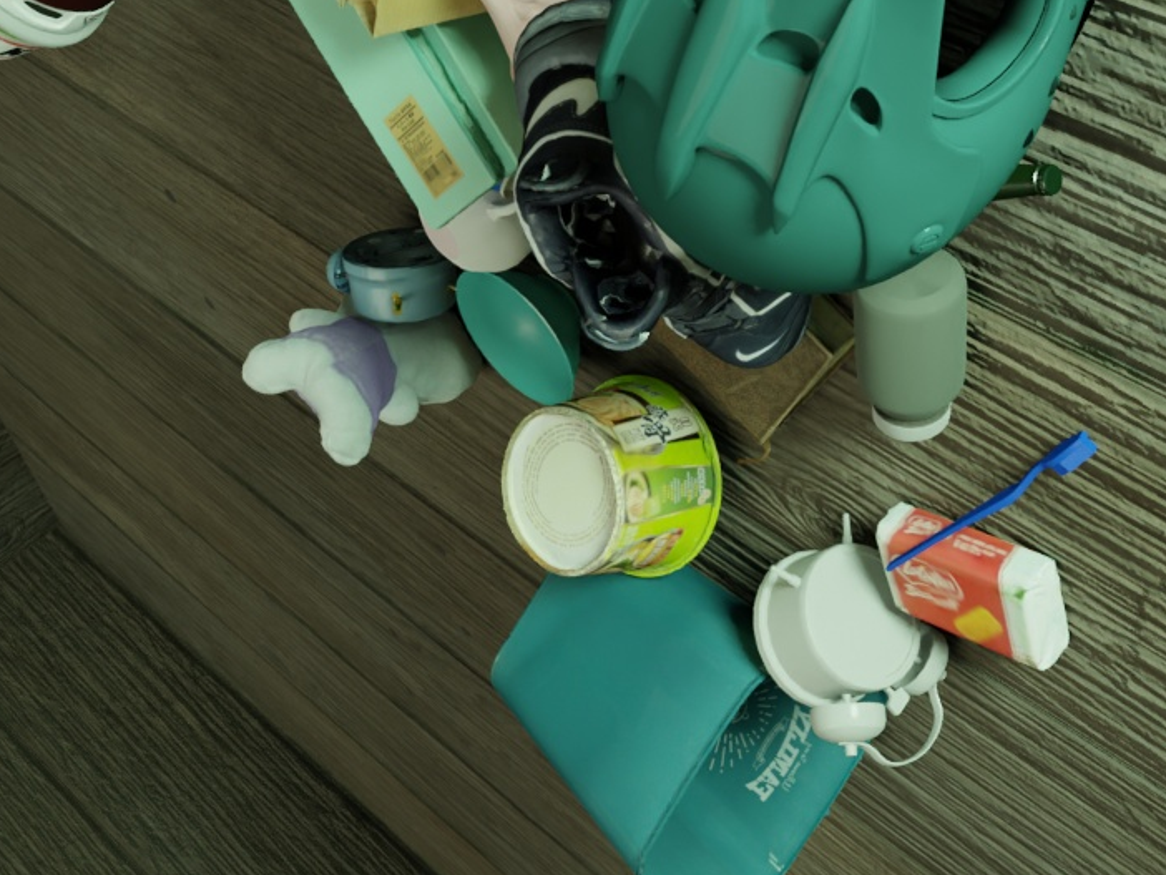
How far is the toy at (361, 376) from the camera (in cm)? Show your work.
Edges: (242, 378), (480, 361)
Physical size ≈ 19.1 cm
Size in pixels = √((480 − 242)² + (378 − 361)²) = 239 px
Focal length ≈ 1520 px
Distance from the camera = focal length × physical size ÷ size in pixels = 1520 × 19.1 ÷ 239 = 121.5 cm
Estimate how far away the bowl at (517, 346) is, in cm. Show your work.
Edges: (539, 274), (539, 404)
Physical size ≈ 9.6 cm
Size in pixels = 404 − 274 = 130 px
Distance from the camera = focal length × physical size ÷ size in pixels = 1520 × 9.6 ÷ 130 = 112.2 cm
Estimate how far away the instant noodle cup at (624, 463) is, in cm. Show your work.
Edges: (501, 476), (722, 476)
Physical size ≈ 15.6 cm
Size in pixels = 722 − 501 = 221 px
Distance from the camera = focal length × physical size ÷ size in pixels = 1520 × 15.6 ÷ 221 = 107.3 cm
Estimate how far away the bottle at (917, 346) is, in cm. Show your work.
Edges: (924, 259), (924, 440)
Physical size ≈ 9.8 cm
Size in pixels = 440 − 259 = 181 px
Distance from the camera = focal length × physical size ÷ size in pixels = 1520 × 9.8 ÷ 181 = 82.3 cm
